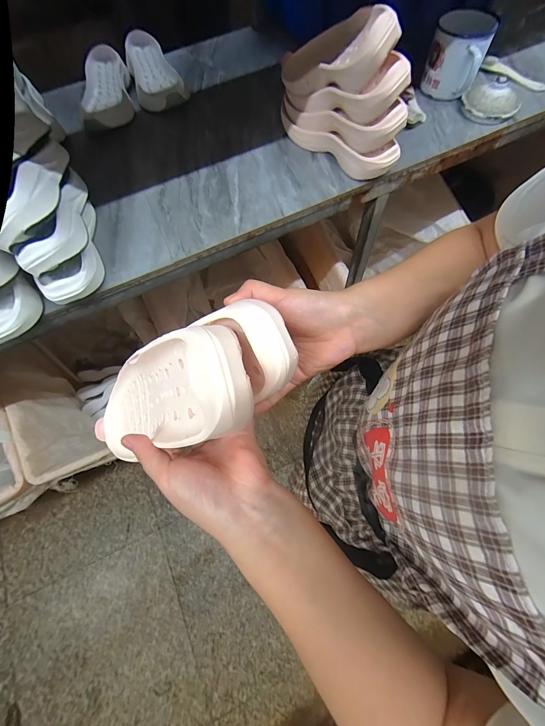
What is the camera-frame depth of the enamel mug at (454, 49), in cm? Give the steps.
Edge pixels: (475, 9), (434, 100)
Real span parallel to the image plane ≈ 19.2 cm
Span in the image = √((475 - 434)² + (100 - 9)²) = 100 px
Focal length ≈ 300 px
Distance = focal length × real span / span in the image = 300 × 19.2 / 100 = 57.6 cm
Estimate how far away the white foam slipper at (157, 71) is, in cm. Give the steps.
Edge pixels: (129, 33), (170, 107)
Real span parallel to the image plane ≈ 19.0 cm
Span in the image = √((170 - 129)² + (107 - 33)²) = 85 px
Distance = focal length × real span / span in the image = 300 × 19.0 / 85 = 67.1 cm
